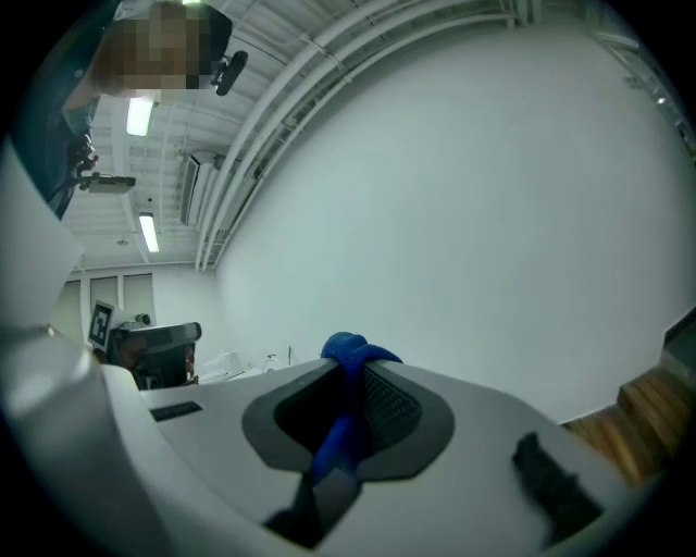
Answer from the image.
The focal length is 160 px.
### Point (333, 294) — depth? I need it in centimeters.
Approximately 111.3 centimeters.

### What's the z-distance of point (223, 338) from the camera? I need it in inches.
Roughly 122.0 inches.

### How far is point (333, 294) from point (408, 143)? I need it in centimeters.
My estimate is 103.5 centimeters.

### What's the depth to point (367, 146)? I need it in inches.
It's about 34.4 inches away.

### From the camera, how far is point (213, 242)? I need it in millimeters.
Looks like 2432 millimeters.

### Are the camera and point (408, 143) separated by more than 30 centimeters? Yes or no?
Yes

